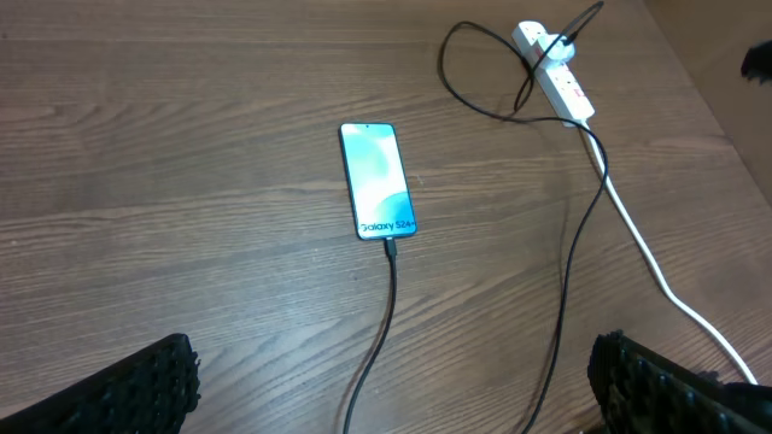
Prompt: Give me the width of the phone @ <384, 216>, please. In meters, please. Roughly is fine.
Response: 0.07m

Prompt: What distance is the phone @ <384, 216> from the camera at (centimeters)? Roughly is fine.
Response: 48cm

